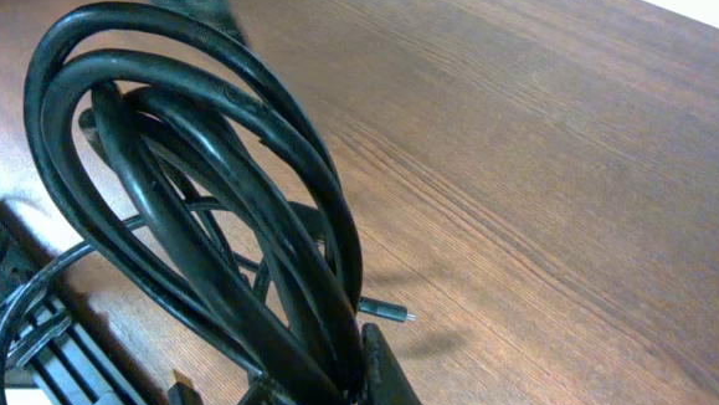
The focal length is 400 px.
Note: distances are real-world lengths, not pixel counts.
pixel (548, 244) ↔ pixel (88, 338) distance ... 46.9cm.
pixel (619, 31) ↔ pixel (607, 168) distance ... 21.0cm.
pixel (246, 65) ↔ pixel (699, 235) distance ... 49.3cm.
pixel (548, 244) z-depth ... 41.8cm.
